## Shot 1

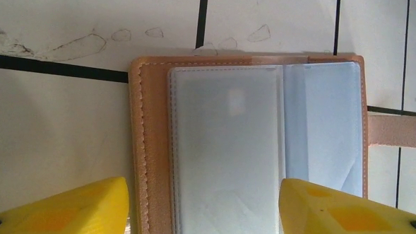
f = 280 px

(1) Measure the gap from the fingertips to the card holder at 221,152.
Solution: 0.9 in
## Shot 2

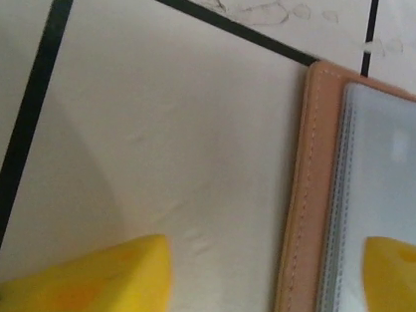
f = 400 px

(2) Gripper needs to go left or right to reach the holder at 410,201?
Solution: right
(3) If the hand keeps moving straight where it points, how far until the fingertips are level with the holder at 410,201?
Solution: 1.8 in
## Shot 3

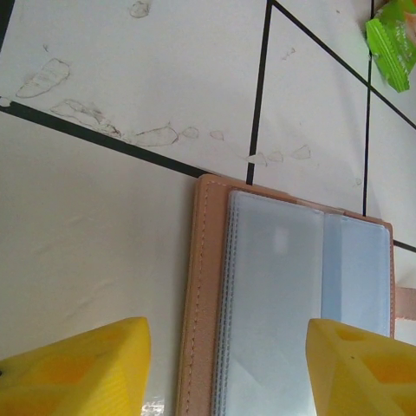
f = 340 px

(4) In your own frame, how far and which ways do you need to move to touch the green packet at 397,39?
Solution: 4.5 in right / 2.9 in up / 7.4 in forward
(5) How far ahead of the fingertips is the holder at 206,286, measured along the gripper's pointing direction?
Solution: 1.2 in
